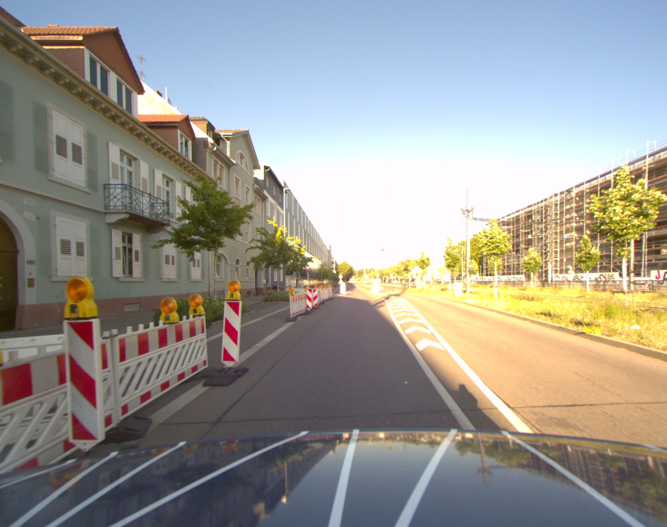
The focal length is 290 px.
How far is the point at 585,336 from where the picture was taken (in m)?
6.34

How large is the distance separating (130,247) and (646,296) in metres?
34.8

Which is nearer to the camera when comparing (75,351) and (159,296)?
(75,351)

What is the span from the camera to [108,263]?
12549 mm

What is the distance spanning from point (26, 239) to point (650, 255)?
216 ft

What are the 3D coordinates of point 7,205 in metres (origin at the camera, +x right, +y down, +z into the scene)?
(-9.23, -1.61, 9.23)

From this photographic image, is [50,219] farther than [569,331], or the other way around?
[50,219]

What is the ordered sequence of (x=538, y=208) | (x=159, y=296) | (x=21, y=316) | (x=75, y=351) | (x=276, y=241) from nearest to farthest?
(x=75, y=351)
(x=21, y=316)
(x=159, y=296)
(x=276, y=241)
(x=538, y=208)

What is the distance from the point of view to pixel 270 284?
3641 centimetres

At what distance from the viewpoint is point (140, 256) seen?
47.2ft

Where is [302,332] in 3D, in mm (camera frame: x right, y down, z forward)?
(-1009, 2360, 9845)

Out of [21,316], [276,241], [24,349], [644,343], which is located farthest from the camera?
[276,241]

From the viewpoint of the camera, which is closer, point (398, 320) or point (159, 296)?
point (398, 320)

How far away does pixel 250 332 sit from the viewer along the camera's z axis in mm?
10234

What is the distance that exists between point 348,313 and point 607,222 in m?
11.6

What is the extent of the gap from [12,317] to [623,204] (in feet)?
67.7

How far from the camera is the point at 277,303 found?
23193 mm

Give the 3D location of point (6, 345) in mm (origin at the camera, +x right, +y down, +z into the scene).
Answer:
(-8199, 2124, 7913)

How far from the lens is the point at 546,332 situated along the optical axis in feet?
24.8

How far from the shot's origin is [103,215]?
12.4 m

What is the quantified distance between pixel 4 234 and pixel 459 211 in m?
27.0

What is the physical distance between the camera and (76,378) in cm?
243

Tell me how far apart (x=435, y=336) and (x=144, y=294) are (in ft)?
44.5
